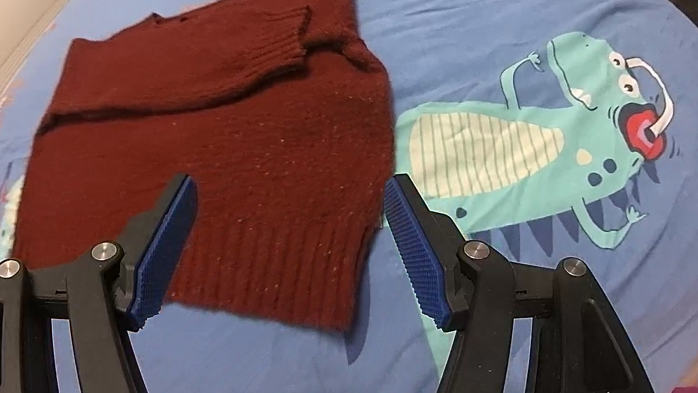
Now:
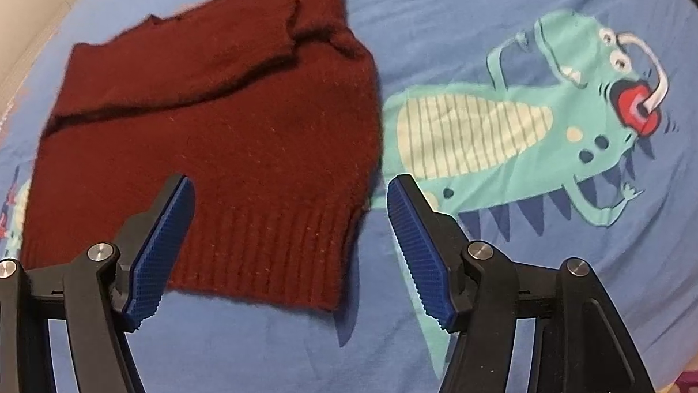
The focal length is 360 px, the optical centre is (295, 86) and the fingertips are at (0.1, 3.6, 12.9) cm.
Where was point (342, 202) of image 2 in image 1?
[355, 220]
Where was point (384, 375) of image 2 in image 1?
[392, 392]
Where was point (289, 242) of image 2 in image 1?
[300, 258]
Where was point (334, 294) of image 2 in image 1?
[345, 314]
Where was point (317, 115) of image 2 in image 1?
[329, 129]
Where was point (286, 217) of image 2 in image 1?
[296, 232]
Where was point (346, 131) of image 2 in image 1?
[359, 147]
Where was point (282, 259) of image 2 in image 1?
[291, 276]
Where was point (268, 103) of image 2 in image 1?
[277, 113]
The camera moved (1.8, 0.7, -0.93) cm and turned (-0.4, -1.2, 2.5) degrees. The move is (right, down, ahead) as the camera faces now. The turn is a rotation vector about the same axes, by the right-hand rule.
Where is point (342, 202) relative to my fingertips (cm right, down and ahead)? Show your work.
In image 1: (355, 220)
Lens distortion: too large to triangulate
Depth ≈ 25.1 cm
Right of the camera ≈ 3.4 cm
Down from the camera ≈ 8.5 cm
Offset = (right, down, depth) - fingertips = (3.4, 8.5, 25.1) - (0.1, 3.6, 12.9) = (3.3, 4.9, 12.2) cm
Between the fingers? no
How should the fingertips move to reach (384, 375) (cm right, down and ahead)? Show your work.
In image 1: (392, 392)
Lens distortion: too large to triangulate
Depth ≈ 17.6 cm
Right of the camera ≈ 5.9 cm
Down from the camera ≈ 19.3 cm
Offset = (right, down, depth) - fingertips = (5.9, 19.3, 17.6) - (0.1, 3.6, 12.9) = (5.8, 15.7, 4.7) cm
Between the fingers? no
